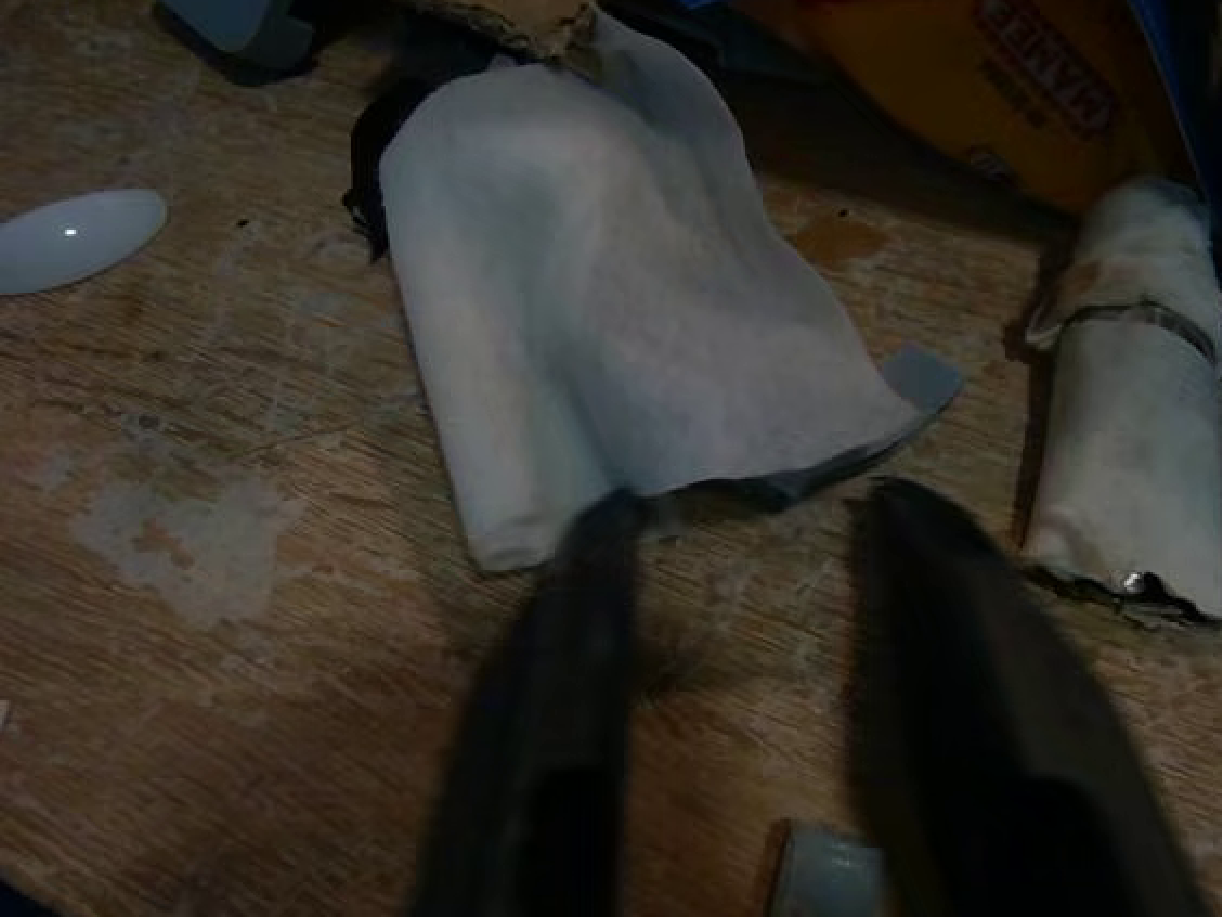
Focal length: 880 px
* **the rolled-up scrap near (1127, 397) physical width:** 0.025 m.
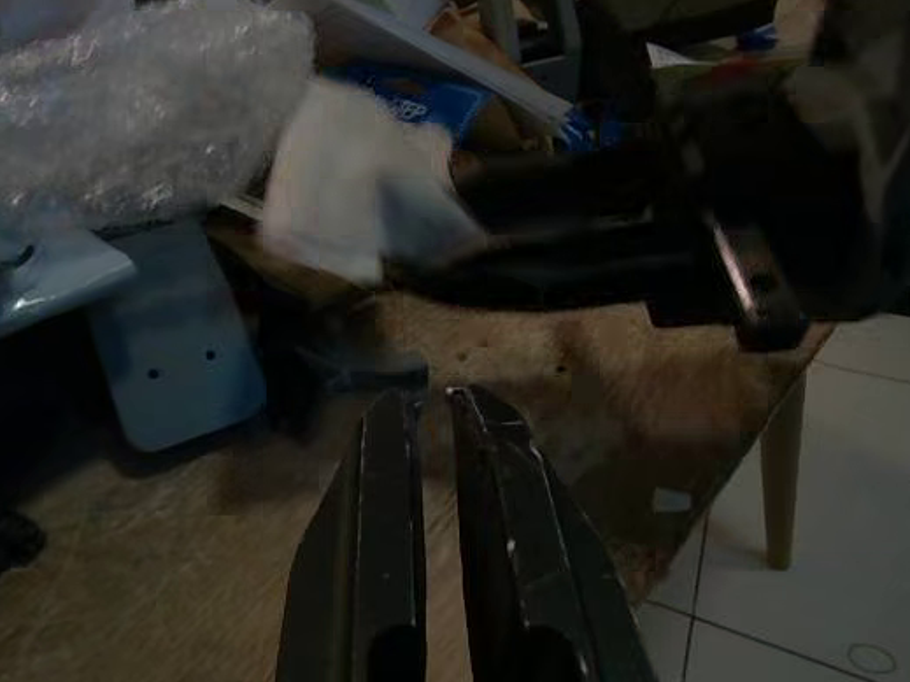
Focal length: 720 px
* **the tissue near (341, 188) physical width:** 0.058 m.
